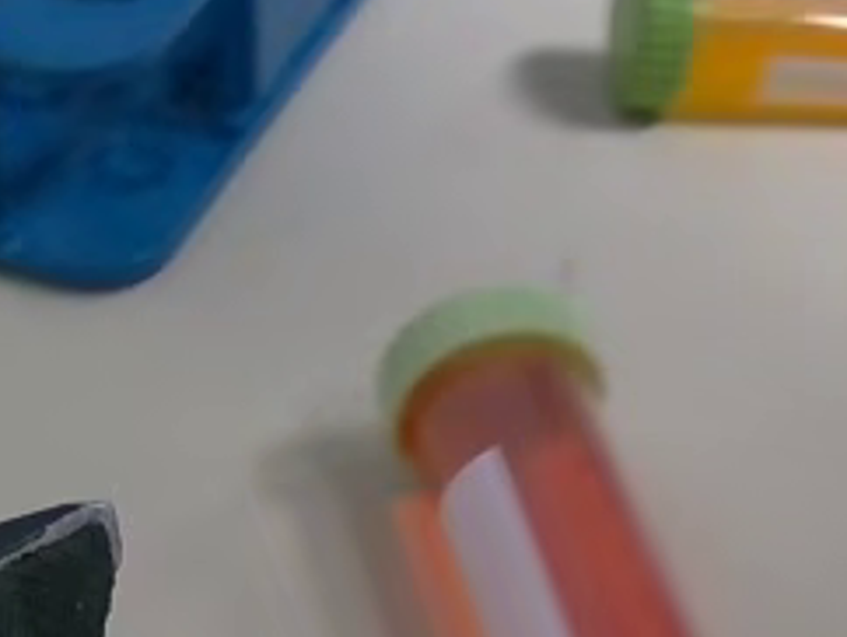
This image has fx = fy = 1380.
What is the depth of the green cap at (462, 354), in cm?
20.0
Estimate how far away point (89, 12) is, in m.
0.232
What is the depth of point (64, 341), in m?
0.234
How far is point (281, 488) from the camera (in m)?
0.212
